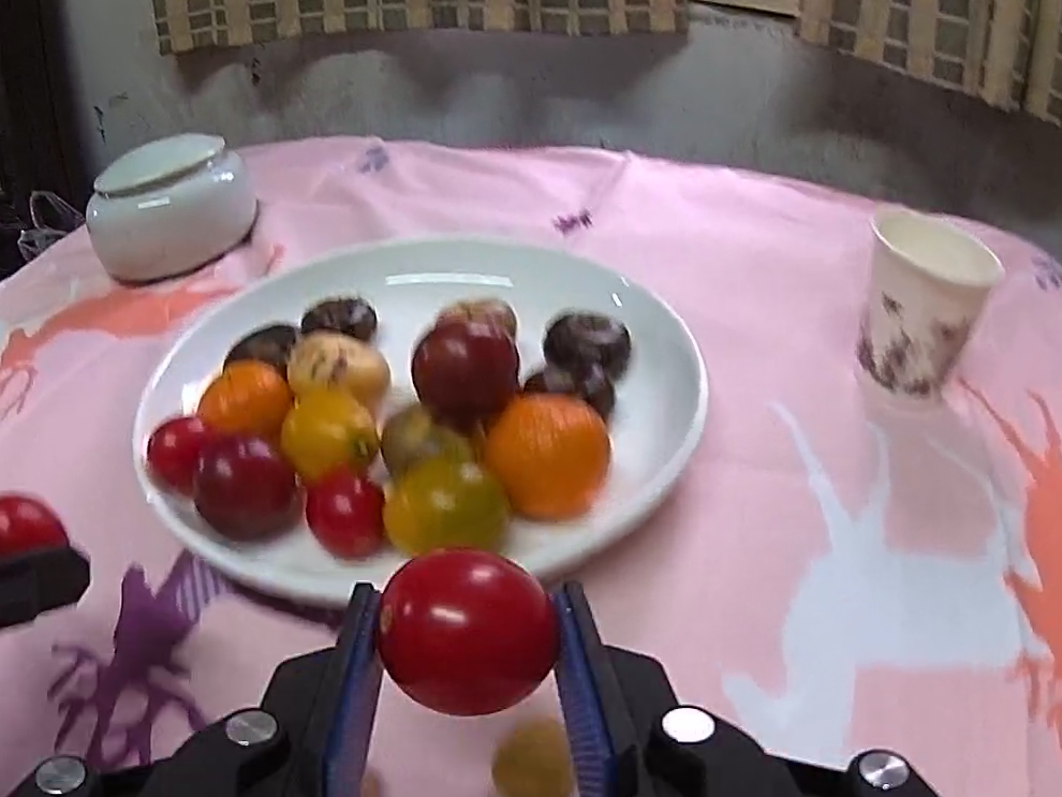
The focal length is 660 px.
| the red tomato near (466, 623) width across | 3 centimeters. |
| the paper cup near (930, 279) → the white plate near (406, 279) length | 28 centimeters. |
